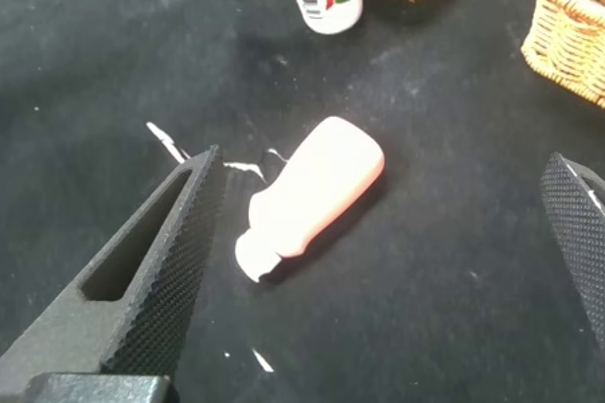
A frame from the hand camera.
A gripper closing on the bottle at 334,167 needs an opening of about 0.05 meters.
The bottle at 334,167 lies at roughly 0.28 meters from the camera.
Along its longest axis, the bottle at 334,167 measures 0.12 meters.
